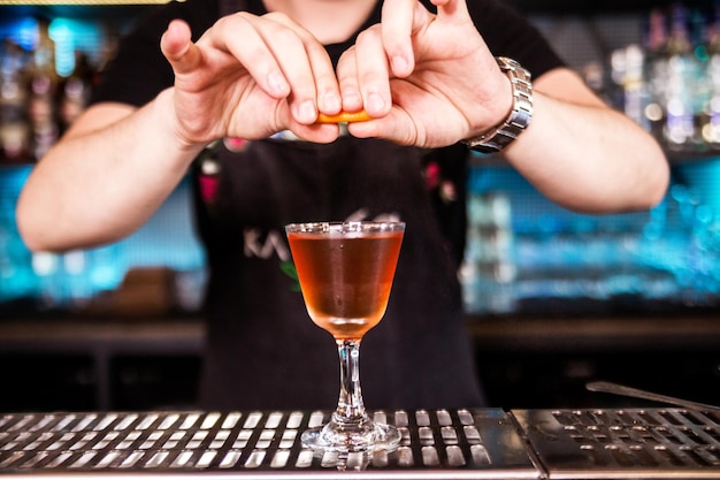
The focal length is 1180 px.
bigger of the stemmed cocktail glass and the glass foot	The stemmed cocktail glass.
